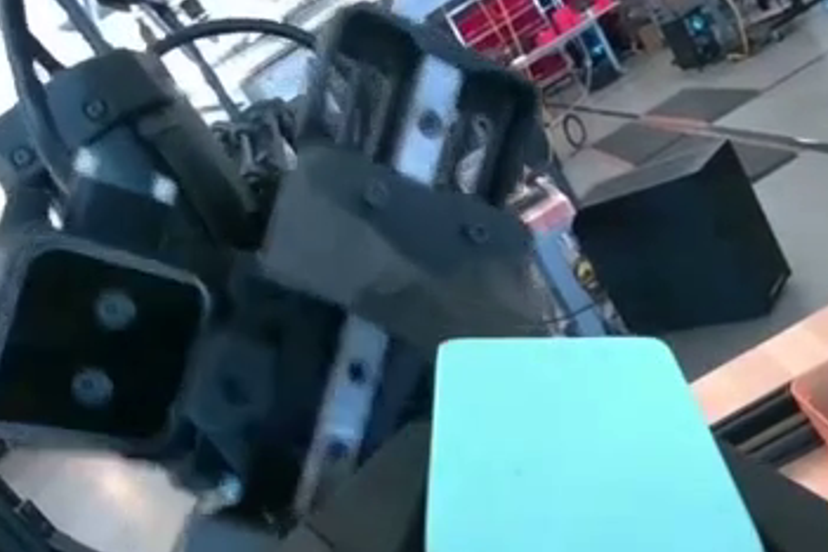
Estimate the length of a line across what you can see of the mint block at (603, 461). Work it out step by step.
Physical size ~ 3.3 cm
Edges: (430, 461), (725, 461)
Size in the image = 725 - 430 = 295 px
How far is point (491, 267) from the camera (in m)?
0.184
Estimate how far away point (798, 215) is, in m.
3.157
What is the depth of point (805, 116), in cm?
415.5
